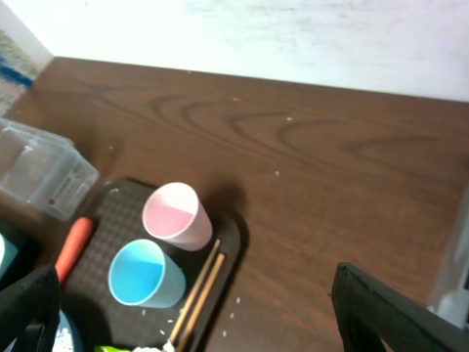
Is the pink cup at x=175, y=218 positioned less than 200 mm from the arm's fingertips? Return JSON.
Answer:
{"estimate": false}
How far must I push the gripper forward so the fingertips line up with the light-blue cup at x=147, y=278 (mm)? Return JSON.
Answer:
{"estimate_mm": 254}
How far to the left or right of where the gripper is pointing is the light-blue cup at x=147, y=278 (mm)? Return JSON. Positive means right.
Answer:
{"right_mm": -71}
